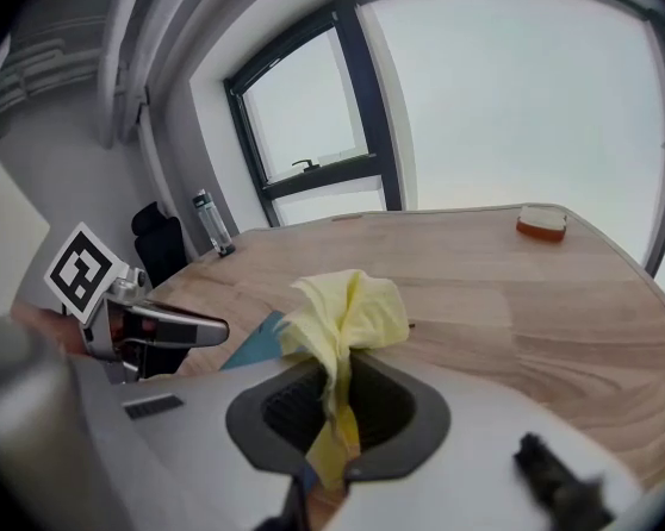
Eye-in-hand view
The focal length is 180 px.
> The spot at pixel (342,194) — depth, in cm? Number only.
98.1
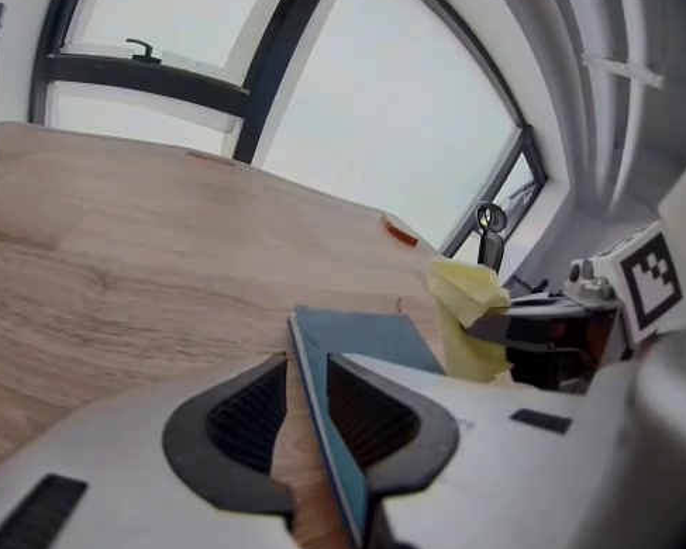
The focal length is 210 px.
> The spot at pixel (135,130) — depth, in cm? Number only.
45.4
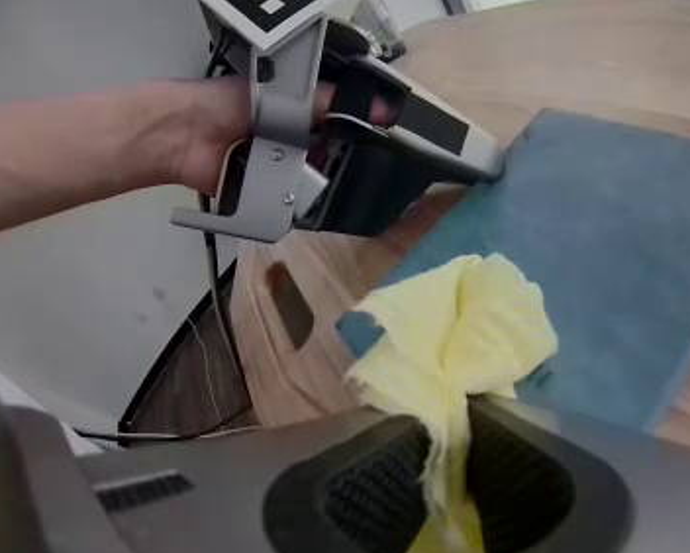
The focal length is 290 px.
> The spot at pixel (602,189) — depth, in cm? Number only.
10.7
